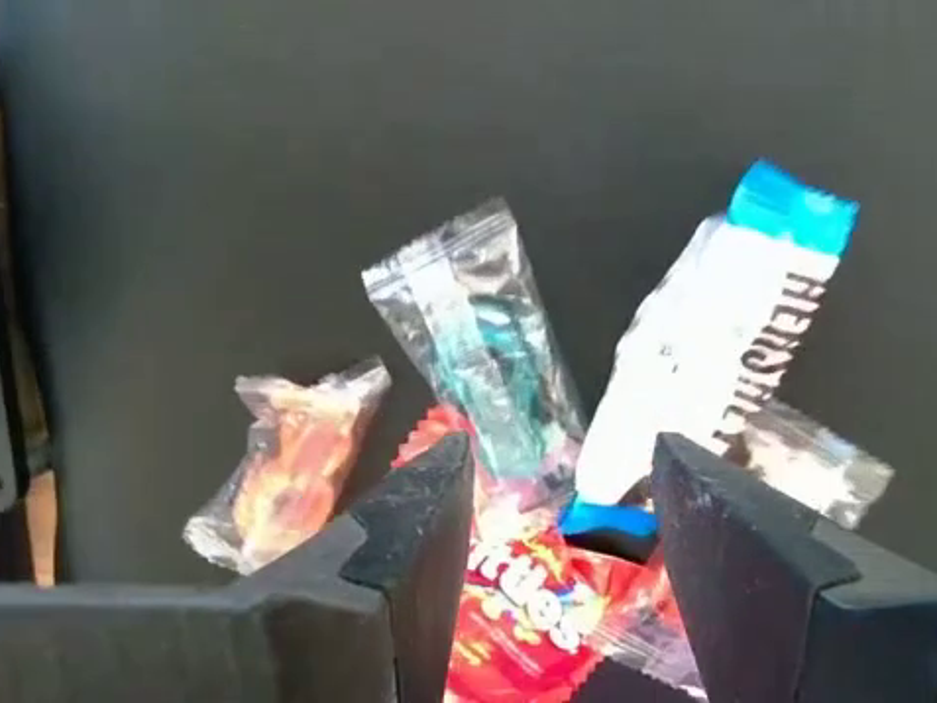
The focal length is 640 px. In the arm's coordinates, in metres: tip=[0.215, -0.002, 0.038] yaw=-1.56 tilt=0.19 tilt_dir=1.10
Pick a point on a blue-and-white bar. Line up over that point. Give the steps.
Blue-and-white bar: at (723, 350)
Where the gripper would land: (587, 378)
Offset right in the image ≈ 0.031 m
Offset up in the image ≈ 0.012 m
Image right, in the arm's axes = (cos(yaw), sin(yaw)) = (cos(-1.56), sin(-1.56)) = (0.011, -1.000)
Image up, in the arm's axes = (-sin(yaw), cos(yaw)) = (1.000, 0.011)
Move = offset right × image right + offset up × image up = 0.031 × (0.011, -1.000) + 0.012 × (1.000, 0.011) = (0.012, -0.031) m
New position = tip + move = (0.215, -0.002) + (0.012, -0.031) = (0.227, -0.033) m
Length of the move = √(0.012² + (-0.031)²) = 0.033 m
Already lined up (within 0.02 m)? 0.033 ≥ 0.02, so no
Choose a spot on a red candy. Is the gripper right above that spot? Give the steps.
Red candy: at (517, 594)
Where the gripper would land: (587, 378)
Offset right in the image ≈ -0.017 m
Offset up in the image ≈ -0.060 m
Image right, in the arm's axes = (cos(yaw), sin(yaw)) = (cos(-1.56), sin(-1.56)) = (0.011, -1.000)
Image up, in the arm's axes = (-sin(yaw), cos(yaw)) = (1.000, 0.011)
Move = offset right × image right + offset up × image up = -0.017 × (0.011, -1.000) + (-0.060) × (1.000, 0.011) = (-0.060, 0.016) m
New position = tip + move = (0.215, -0.002) + (-0.060, 0.016) = (0.155, 0.014) m
Length of the move = √((-0.060)² + 0.016²) = 0.062 m
Lined up (within 0.02 m)? 0.062 ≥ 0.02, so no
